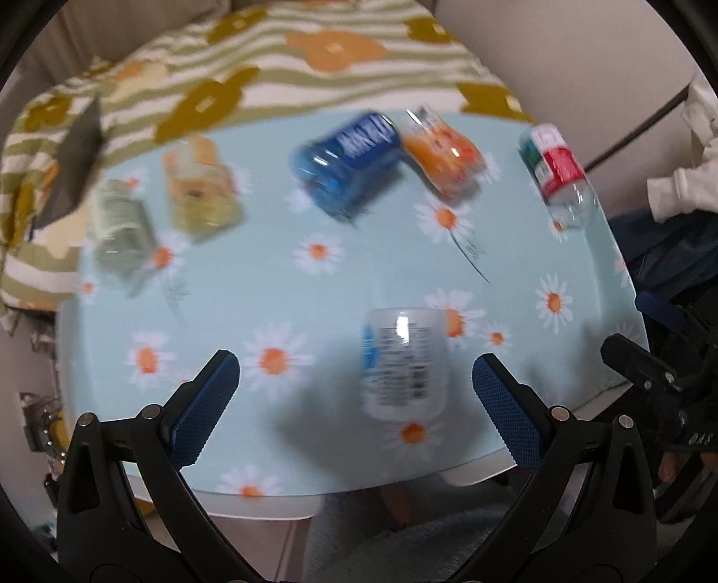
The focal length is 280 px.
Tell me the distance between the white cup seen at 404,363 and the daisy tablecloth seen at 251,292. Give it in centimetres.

14.2 centimetres

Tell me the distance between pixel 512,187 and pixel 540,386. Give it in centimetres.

22.9 centimetres

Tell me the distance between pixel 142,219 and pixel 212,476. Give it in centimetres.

27.4 centimetres

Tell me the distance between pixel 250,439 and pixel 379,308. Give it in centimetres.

16.0 centimetres

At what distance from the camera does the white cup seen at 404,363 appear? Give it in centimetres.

16.4 centimetres

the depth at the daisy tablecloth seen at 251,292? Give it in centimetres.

22.7 centimetres

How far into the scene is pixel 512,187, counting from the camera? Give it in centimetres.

28.5 centimetres

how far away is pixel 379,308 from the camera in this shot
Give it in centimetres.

23.2 centimetres

